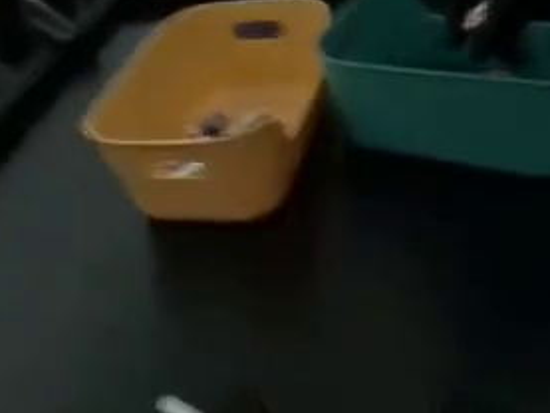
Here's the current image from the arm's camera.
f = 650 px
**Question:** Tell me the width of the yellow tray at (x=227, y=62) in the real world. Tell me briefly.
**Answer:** Close to 11.8cm.

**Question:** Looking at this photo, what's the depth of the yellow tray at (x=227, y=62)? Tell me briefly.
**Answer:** Maybe 42.4cm.

